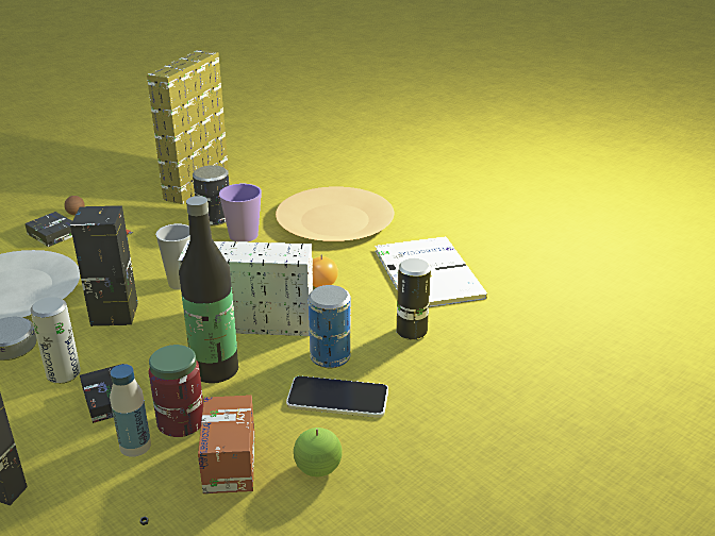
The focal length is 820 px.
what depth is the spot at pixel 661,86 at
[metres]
around 2.49 meters
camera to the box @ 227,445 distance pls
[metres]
around 1.06 meters
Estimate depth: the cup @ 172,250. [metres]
around 1.46 meters
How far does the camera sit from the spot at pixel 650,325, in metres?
around 1.43 meters
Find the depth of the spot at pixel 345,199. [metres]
around 1.82 meters
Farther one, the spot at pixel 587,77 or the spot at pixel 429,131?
the spot at pixel 587,77
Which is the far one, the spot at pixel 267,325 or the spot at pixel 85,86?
the spot at pixel 85,86
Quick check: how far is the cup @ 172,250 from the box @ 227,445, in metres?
around 0.50 meters
